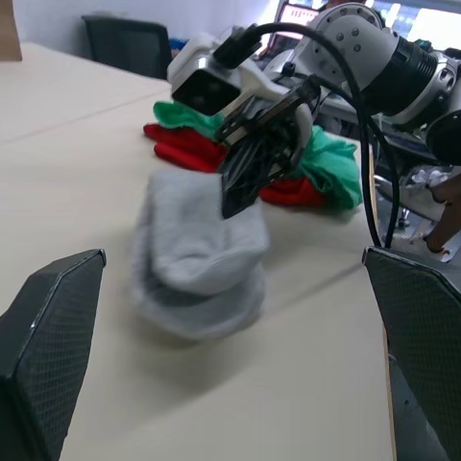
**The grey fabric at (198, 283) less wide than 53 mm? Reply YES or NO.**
NO.

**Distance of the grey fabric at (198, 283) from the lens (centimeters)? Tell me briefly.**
The estimated depth of the grey fabric at (198, 283) from the camera is 18.9 cm.

